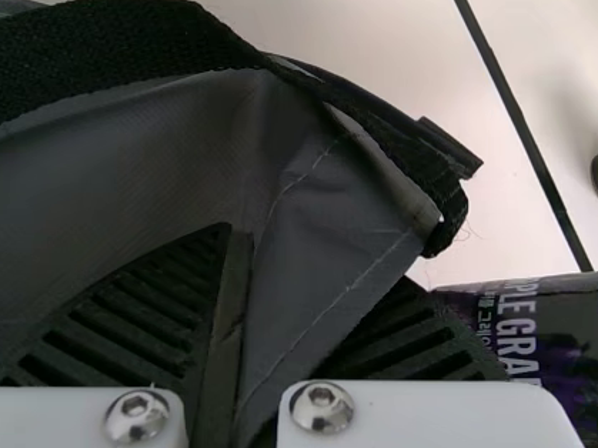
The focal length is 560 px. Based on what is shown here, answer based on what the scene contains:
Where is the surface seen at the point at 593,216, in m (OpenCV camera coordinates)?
(0.294, -0.008, 0.554)

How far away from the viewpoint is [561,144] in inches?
22.09

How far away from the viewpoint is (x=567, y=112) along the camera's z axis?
57.9 cm

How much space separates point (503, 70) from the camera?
1.810 ft

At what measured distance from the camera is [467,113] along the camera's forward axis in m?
0.516

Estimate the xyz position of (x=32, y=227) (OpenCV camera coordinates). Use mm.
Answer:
(-89, 1, 185)

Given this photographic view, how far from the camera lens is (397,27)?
1.663ft

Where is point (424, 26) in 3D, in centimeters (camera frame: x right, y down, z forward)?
(12.0, -18.9, 52.1)

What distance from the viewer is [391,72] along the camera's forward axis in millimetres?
491

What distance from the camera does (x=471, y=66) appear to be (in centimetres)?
53.3

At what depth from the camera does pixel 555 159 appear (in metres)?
0.552

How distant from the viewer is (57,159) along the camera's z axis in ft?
0.618
